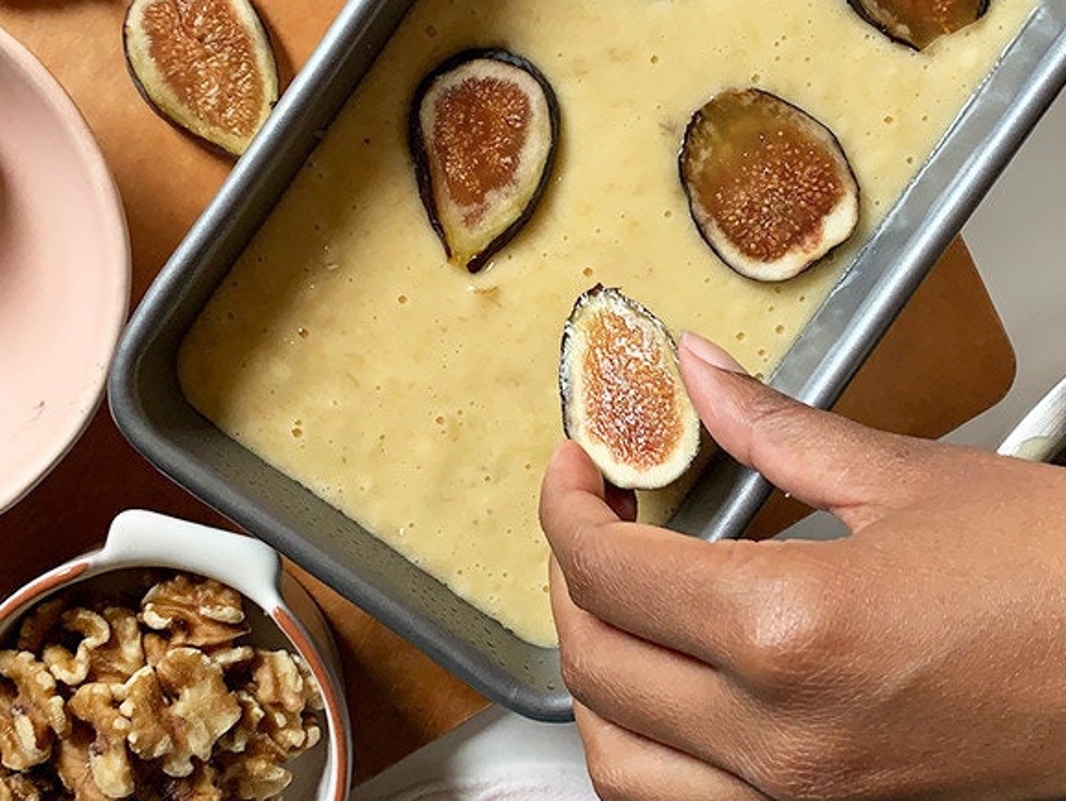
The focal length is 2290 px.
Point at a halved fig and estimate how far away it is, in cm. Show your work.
Location: (482, 150)
Endpoints: (471, 270), (491, 50)
Span in pixels = √((491 - 471)² + (270 - 50)²) = 221 px
Real span ≈ 5.5 cm
Depth = focal length · real span / span in pixels = 2290 · 5.5 / 221 = 57.0 cm
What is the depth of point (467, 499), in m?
0.579
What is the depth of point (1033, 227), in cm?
60.5
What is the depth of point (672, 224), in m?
0.573
